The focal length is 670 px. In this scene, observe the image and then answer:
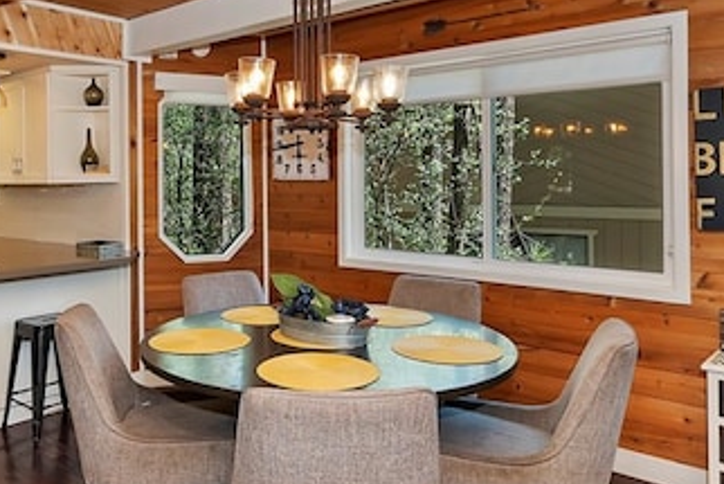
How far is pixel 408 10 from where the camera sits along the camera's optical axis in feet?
13.4

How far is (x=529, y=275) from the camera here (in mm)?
3822

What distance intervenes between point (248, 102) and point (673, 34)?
2045 millimetres

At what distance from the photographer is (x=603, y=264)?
12.2 feet

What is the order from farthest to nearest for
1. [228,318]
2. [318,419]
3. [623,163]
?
[623,163] → [228,318] → [318,419]

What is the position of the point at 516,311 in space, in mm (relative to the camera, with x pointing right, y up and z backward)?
(816, -363, -3847)

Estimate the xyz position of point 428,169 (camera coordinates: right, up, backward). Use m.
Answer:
(0.40, 0.48, -4.34)

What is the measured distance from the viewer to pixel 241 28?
365cm

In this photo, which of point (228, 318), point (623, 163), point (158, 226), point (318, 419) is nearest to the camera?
point (318, 419)

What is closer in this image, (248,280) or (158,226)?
(248,280)

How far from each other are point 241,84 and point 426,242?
2.15 meters

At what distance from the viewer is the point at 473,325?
9.96 ft

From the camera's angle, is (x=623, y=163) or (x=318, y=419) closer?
(x=318, y=419)

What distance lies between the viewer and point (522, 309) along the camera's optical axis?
3822 mm

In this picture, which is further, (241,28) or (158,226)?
(158,226)

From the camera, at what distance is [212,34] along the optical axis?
3779 millimetres

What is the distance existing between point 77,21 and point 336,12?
1794 millimetres

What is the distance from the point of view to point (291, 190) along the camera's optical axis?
4840 mm

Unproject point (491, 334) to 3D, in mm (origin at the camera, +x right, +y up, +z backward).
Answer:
(510, -365, -2876)

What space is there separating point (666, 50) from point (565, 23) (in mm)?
491

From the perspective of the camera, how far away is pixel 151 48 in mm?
4115

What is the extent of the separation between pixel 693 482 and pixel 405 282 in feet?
5.09

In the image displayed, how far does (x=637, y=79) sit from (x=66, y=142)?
11.4 ft
